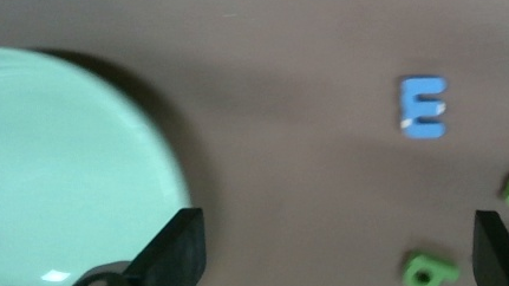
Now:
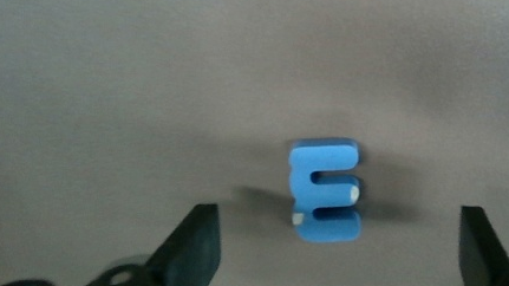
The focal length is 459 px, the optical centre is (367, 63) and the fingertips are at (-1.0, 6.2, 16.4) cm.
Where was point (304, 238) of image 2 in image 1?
[409, 136]
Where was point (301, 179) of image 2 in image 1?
[409, 98]
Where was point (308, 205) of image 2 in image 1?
[413, 114]
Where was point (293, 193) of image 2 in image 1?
[404, 106]
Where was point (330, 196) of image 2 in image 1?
[427, 109]
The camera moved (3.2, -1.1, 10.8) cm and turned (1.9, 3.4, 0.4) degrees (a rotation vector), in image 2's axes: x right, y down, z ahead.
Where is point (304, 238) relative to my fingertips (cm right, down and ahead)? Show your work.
Match in image 1: (409, 136)
Lens distortion: small
With the camera's turn undone = (409, 136) rotated by (-1.9, -3.4, -0.4) degrees = (382, 151)
Disparity in y = 151 - 238 = -87 px
Pixels from centre = 151 - 63 = 88 px
Depth = (focal length × move down - pixels from centre × move ahead) / disparity = (459 × (-1.1) - 88 × 10.8) / (-87) = (-504.9 - 950.4) / (-87) = -1455.3 / (-87) = 16.7 cm
Right of the camera = (x - centre x) × depth / focal length = (304 - 367) × 16.7 / 459 = -2.3 cm
Down from the camera = (y - centre y) × depth / focal length = (238 - 63) × 16.7 / 459 = 6.4 cm
From the fingertips = (right, down, depth) - fingertips = (-2.3, 6.4, 16.7) - (-1.0, 6.2, 16.4) = (-1.3, 0.2, 0.3) cm
Would closing now pinch that exact spot? yes
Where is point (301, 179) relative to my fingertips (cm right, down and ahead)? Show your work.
Match in image 1: (409, 98)
Lens distortion: small
With the camera's turn undone = (409, 98) rotated by (-1.9, -3.4, -0.4) degrees = (382, 113)
Disparity in x = 382 - 301 = 81 px
Pixels from centre = 382 - 367 = 15 px
Depth = (focal length × move right - pixels from centre × move ahead) / disparity = (459 × 3.2 - 15 × 10.8) / 81 = (1468.8 - 162) / 81 = 1306.8 / 81 = 16.1 cm
Right of the camera = (x - centre x) × depth / focal length = (301 - 367) × 16.1 / 459 = -2.3 cm
Down from the camera = (y - centre y) × depth / focal length = (179 - 63) × 16.1 / 459 = 4.1 cm
From the fingertips = (right, down, depth) - fingertips = (-2.3, 4.1, 16.1) - (-1.0, 6.2, 16.4) = (-1.3, -2.1, -0.3) cm
Would closing now pinch that exact spot? no
